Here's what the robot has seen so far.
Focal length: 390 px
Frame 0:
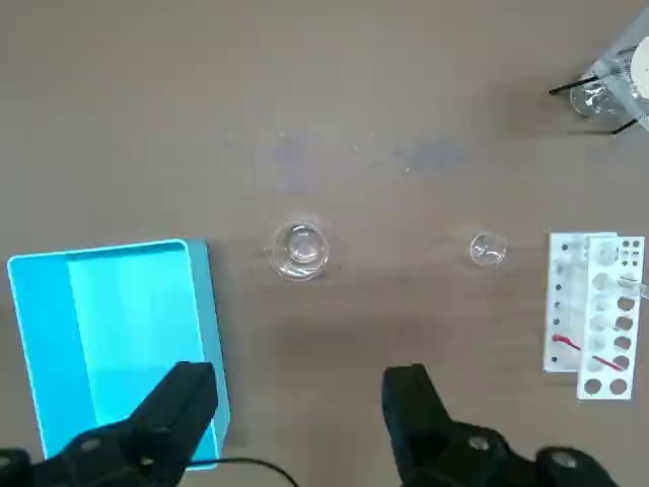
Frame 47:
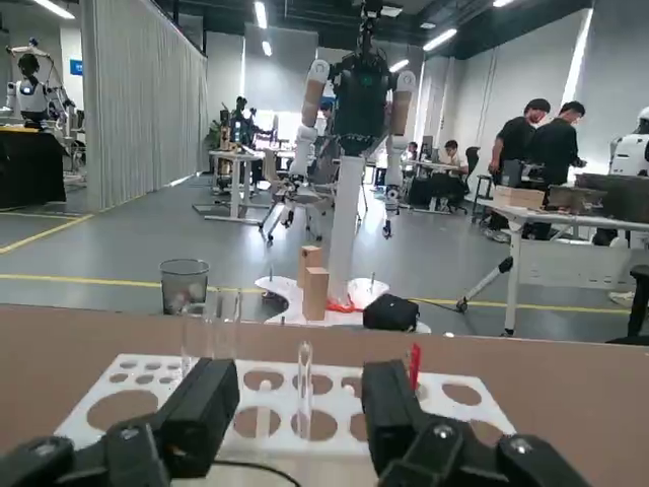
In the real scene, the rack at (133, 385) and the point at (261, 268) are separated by 110.6 in, point to point.
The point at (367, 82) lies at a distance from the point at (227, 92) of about 225.5 in.
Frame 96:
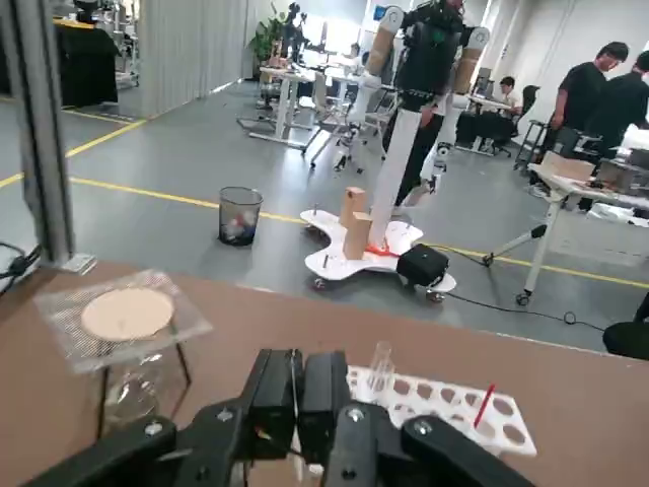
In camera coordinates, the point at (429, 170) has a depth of 88.6 in.
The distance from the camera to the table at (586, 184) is 84.0 in.
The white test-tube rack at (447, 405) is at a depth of 16.2 in.
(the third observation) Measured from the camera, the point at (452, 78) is 75.9 in away.
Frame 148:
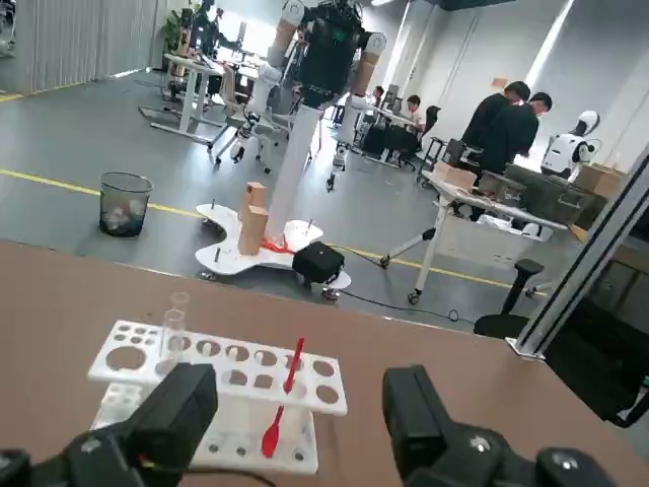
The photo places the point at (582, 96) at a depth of 192.1 in.
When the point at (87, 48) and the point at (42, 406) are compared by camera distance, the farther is the point at (87, 48).
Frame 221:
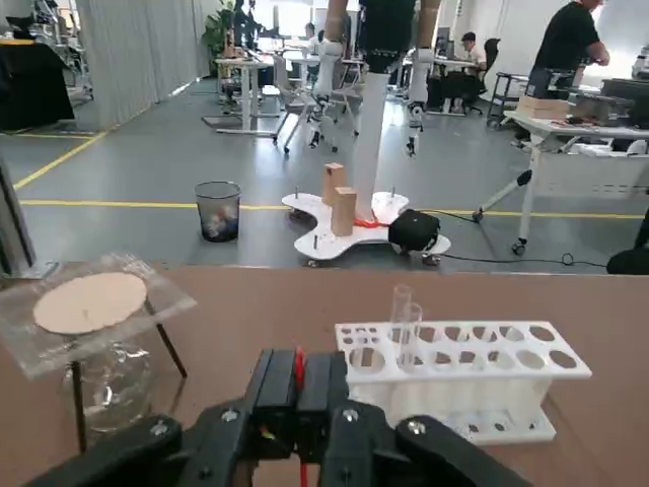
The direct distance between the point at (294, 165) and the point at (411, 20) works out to 74.9 in.
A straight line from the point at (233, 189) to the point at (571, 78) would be 77.5 in long.
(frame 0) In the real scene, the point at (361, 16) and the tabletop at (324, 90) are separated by 4.6 in, point to point.
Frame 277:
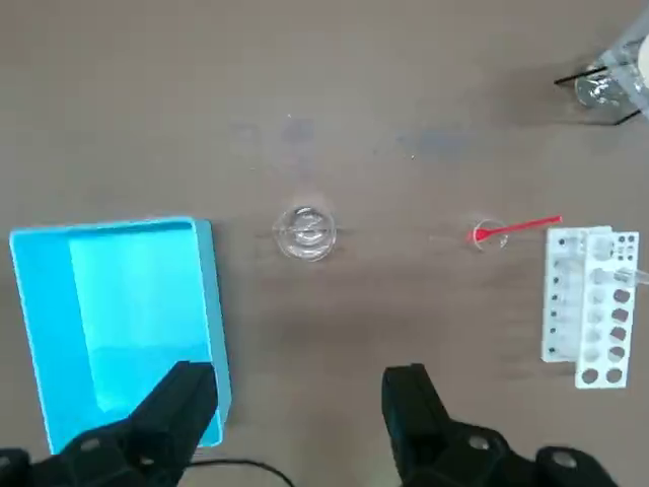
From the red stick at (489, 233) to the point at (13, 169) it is 28.8 in.
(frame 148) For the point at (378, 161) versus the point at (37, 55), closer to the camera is the point at (37, 55).
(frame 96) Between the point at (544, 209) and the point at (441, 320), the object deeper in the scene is the point at (544, 209).
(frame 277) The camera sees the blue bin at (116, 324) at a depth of 24.5 in.
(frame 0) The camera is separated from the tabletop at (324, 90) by 22.7 in.
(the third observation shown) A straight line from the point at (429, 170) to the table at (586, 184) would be 33.5 in long.
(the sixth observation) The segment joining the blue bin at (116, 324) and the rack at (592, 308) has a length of 27.8 in.
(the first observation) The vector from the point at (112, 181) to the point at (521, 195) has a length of 24.5 in.
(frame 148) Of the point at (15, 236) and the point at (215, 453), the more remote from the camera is the point at (15, 236).
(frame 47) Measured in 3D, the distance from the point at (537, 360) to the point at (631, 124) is 216.5 in.
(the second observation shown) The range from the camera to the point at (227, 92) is 268.8 in.
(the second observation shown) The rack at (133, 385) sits 8.1 in from the camera.
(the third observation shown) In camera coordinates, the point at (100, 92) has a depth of 167.7 in.
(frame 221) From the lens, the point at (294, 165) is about 139.0 in away.
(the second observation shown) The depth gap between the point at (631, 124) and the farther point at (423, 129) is 85.9 in.
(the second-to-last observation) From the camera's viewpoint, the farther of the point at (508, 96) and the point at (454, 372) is the point at (508, 96).
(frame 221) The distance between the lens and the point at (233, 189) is 87.7 in.
